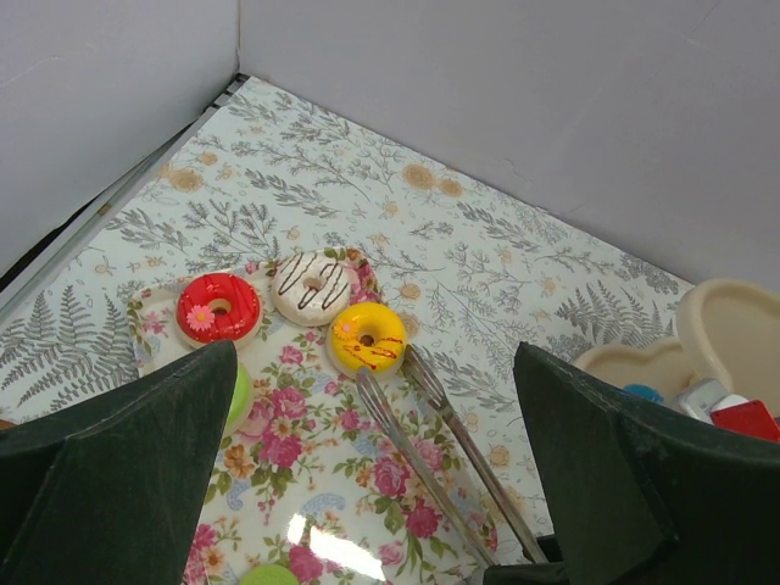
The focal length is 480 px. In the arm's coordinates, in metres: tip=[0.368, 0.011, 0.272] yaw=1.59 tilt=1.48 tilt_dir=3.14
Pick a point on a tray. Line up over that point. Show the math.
Tray: pixel (312, 494)
Going straight down, the gripper lands at: (283, 506)
Offset right in the picture: about 0.020 m
Offset up in the picture: about 0.010 m
Picture right, in the arm's axes = (cos(yaw), sin(yaw)) = (cos(1.59), sin(1.59)) = (-0.019, 1.000)
Picture up, in the arm's axes = (-sin(yaw), cos(yaw)) = (-1.000, -0.019)
Move = offset right * picture right + offset up * picture up = 0.020 * (-0.019, 1.000) + 0.010 * (-1.000, -0.019) = (-0.010, 0.020) m
New position = tip + move = (0.368, 0.011) + (-0.010, 0.020) = (0.358, 0.031) m
Distance to move = sqrt((-0.010)^2 + 0.020^2) = 0.022 m
Already lined up (within 0.02 m)? 0.022 >= 0.02, so no
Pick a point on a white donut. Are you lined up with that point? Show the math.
White donut: pixel (310, 285)
Going straight down, the gripper lands at: (283, 506)
Offset right in the picture: about -0.002 m
Offset up in the picture: about 0.172 m
Picture right, in the arm's axes = (cos(yaw), sin(yaw)) = (cos(1.59), sin(1.59)) = (-0.019, 1.000)
Picture up, in the arm's axes = (-sin(yaw), cos(yaw)) = (-1.000, -0.019)
Move = offset right * picture right + offset up * picture up = -0.002 * (-0.019, 1.000) + 0.172 * (-1.000, -0.019) = (-0.172, -0.005) m
New position = tip + move = (0.368, 0.011) + (-0.172, -0.005) = (0.196, 0.006) m
Distance to move = sqrt((-0.172)^2 + (-0.005)^2) = 0.172 m
Lined up (within 0.02 m)? 0.172 >= 0.02, so no
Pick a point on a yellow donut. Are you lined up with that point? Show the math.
Yellow donut: pixel (367, 335)
Going straight down, the gripper lands at: (283, 506)
Offset right in the picture: about 0.051 m
Offset up in the picture: about 0.133 m
Picture right, in the arm's axes = (cos(yaw), sin(yaw)) = (cos(1.59), sin(1.59)) = (-0.019, 1.000)
Picture up, in the arm's axes = (-sin(yaw), cos(yaw)) = (-1.000, -0.019)
Move = offset right * picture right + offset up * picture up = 0.051 * (-0.019, 1.000) + 0.133 * (-1.000, -0.019) = (-0.134, 0.048) m
New position = tip + move = (0.368, 0.011) + (-0.134, 0.048) = (0.234, 0.059) m
Distance to move = sqrt((-0.134)^2 + 0.048^2) = 0.142 m
Lined up (within 0.02 m)? 0.142 >= 0.02, so no
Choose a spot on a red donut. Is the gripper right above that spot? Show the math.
Red donut: pixel (221, 307)
Going straight down, the gripper lands at: (283, 506)
Offset right in the picture: about -0.071 m
Offset up in the picture: about 0.145 m
Picture right, in the arm's axes = (cos(yaw), sin(yaw)) = (cos(1.59), sin(1.59)) = (-0.019, 1.000)
Picture up, in the arm's axes = (-sin(yaw), cos(yaw)) = (-1.000, -0.019)
Move = offset right * picture right + offset up * picture up = -0.071 * (-0.019, 1.000) + 0.145 * (-1.000, -0.019) = (-0.144, -0.074) m
New position = tip + move = (0.368, 0.011) + (-0.144, -0.074) = (0.224, -0.063) m
Distance to move = sqrt((-0.144)^2 + (-0.074)^2) = 0.162 m
Lined up (within 0.02 m)? 0.162 >= 0.02, so no
